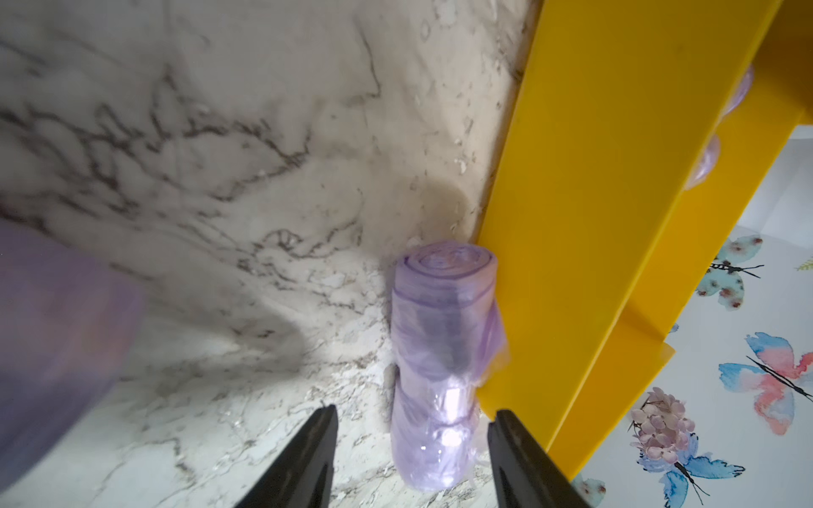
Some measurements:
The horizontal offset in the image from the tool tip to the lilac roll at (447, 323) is 12 mm right.
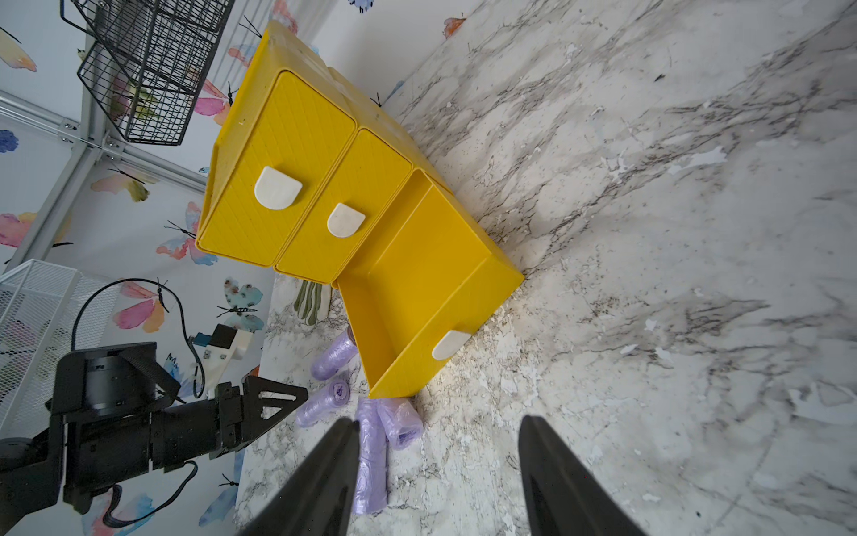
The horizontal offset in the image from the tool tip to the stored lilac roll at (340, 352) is 129 mm left.
